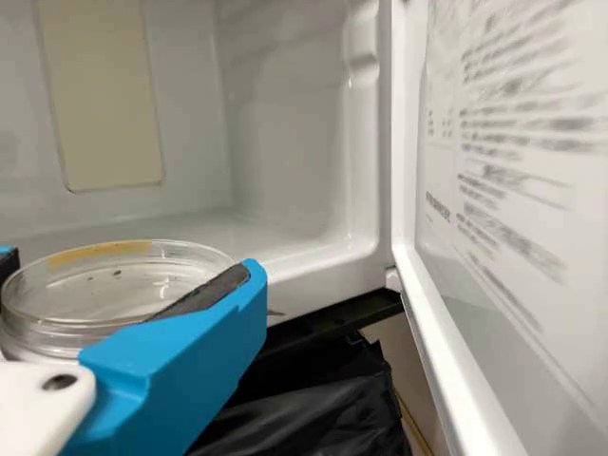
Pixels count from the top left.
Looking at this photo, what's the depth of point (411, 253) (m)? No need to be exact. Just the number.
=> 0.31
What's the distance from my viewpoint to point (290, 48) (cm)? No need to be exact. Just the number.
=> 42
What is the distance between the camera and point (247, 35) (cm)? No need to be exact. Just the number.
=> 49
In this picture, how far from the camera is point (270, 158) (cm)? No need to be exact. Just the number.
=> 50
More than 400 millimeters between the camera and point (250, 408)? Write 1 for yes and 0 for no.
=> 0
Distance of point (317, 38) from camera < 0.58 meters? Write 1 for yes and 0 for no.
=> 1
